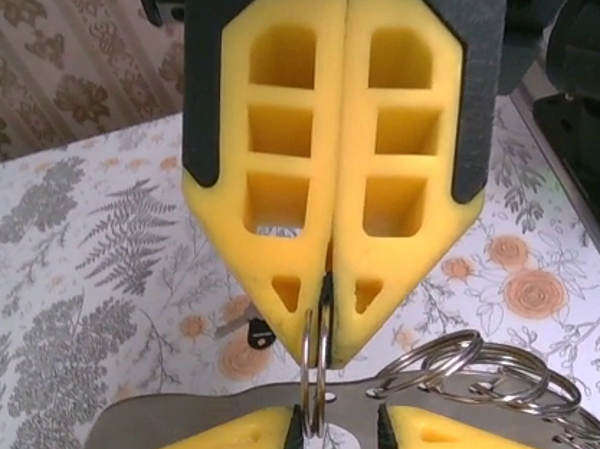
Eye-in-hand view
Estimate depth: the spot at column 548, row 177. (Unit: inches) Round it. Measured from the camera, the spot at column 548, row 177 is 17in away.
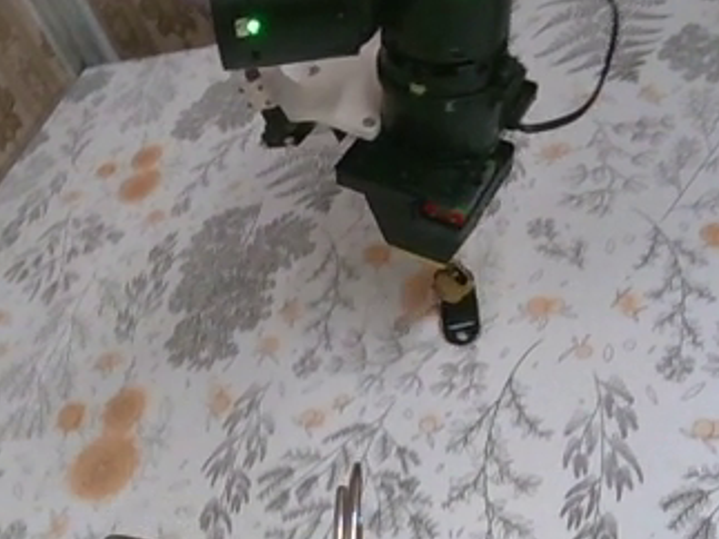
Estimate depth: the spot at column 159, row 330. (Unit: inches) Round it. Measured from the camera, the spot at column 159, row 330 is 23in away.
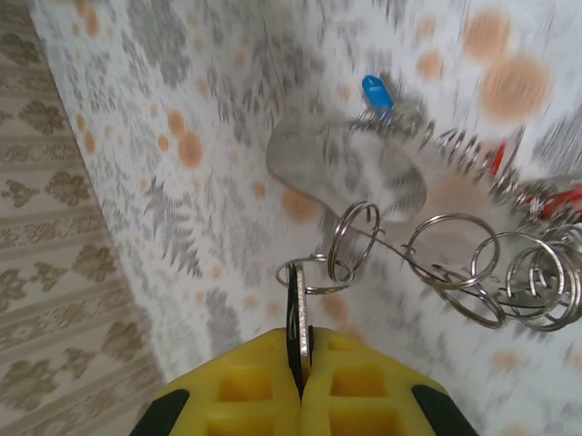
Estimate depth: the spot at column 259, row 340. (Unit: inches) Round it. Measured from the camera, the spot at column 259, row 340 is 3in away.
